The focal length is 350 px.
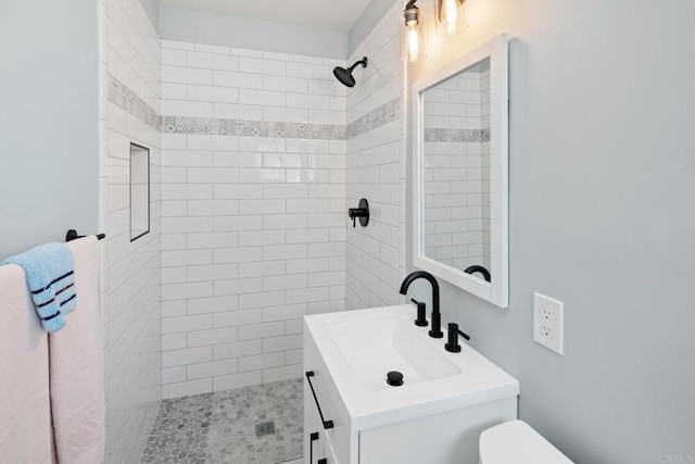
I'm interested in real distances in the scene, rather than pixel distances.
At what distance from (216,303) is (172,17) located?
1922 millimetres

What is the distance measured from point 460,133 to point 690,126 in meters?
0.74

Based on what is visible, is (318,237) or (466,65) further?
(318,237)

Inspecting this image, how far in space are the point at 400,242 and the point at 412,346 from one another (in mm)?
597

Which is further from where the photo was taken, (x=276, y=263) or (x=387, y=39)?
(x=276, y=263)

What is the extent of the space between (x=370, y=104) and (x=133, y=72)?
4.22 ft

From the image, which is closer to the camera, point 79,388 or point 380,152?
point 79,388

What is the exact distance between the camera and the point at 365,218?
2.25m

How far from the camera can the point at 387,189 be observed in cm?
197

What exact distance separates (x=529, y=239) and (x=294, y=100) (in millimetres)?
2033

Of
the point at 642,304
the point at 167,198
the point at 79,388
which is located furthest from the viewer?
the point at 167,198

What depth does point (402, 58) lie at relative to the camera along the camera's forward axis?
1.70 metres

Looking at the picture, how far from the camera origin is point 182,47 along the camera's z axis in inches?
90.2

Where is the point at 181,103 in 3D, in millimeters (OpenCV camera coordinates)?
(-1097, -849, 2312)

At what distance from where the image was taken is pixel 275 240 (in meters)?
2.57

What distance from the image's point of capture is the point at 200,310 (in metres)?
2.43

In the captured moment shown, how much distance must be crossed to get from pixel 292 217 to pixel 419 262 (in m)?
1.27

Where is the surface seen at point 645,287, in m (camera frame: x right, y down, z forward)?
(0.61, 0.11, 0.71)

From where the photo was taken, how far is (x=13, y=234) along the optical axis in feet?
2.88

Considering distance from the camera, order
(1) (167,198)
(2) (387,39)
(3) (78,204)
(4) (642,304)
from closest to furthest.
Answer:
(4) (642,304), (3) (78,204), (2) (387,39), (1) (167,198)

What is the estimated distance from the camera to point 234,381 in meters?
2.52

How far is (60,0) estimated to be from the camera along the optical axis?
106cm

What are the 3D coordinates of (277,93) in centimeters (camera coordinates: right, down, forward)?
(-50, -99, 250)
